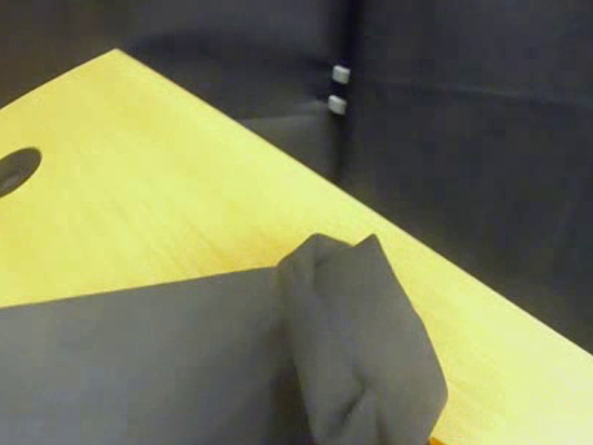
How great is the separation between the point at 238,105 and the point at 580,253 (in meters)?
0.44

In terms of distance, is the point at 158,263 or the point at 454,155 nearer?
the point at 158,263

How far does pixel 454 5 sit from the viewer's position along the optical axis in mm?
380

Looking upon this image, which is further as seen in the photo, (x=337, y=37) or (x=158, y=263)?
(x=337, y=37)

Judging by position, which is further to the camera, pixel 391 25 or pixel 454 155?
pixel 454 155

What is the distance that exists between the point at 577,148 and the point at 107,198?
41.5cm

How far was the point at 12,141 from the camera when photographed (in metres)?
0.30

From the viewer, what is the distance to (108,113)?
11.72 inches

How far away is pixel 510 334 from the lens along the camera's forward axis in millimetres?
141

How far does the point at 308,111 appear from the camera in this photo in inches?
22.09

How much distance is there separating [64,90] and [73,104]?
4.2 cm

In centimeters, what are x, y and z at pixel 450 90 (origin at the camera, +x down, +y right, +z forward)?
(-15.1, 14.8, 43.9)

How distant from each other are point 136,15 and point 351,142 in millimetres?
293

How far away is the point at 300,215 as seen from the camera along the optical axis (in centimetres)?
19.8

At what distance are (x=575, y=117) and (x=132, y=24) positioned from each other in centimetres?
44.0

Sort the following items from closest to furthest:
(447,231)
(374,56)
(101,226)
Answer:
(101,226) < (374,56) < (447,231)

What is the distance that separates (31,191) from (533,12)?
1.374ft

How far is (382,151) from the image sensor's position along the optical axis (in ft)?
1.73

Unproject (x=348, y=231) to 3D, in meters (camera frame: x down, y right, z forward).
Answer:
(0.004, 0.020, 0.188)

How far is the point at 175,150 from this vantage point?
247mm

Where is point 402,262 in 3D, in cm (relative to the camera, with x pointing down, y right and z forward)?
(1.7, 3.9, 17.2)

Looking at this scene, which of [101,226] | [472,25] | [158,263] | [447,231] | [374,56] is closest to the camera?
[158,263]

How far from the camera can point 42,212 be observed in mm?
231
